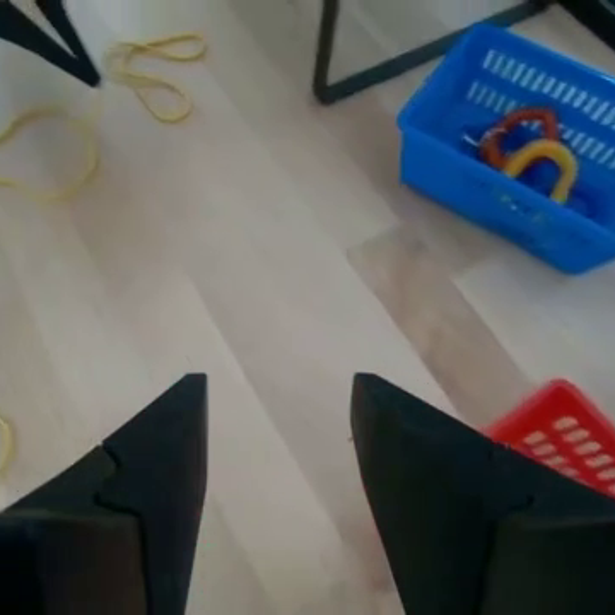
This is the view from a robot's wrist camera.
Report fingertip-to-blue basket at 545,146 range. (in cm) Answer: Distance is 31.2 cm.
